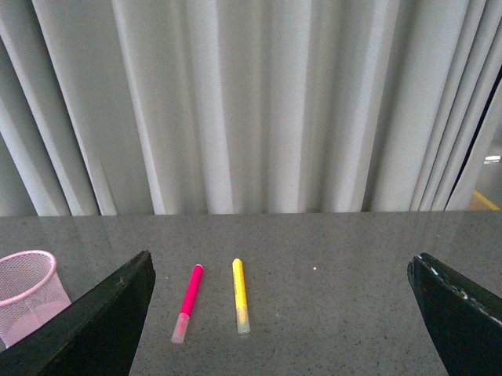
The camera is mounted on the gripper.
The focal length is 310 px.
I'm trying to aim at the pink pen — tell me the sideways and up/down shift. left 0.10 m / down 0.29 m
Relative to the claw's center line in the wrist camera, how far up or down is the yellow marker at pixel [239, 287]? down 0.29 m
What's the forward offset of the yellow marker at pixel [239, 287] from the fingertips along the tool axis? 0.25 m
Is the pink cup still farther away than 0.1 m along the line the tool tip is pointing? yes
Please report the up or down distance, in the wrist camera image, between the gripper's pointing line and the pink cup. down 0.21 m
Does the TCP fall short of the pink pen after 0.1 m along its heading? yes
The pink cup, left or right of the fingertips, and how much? left 0.26 m
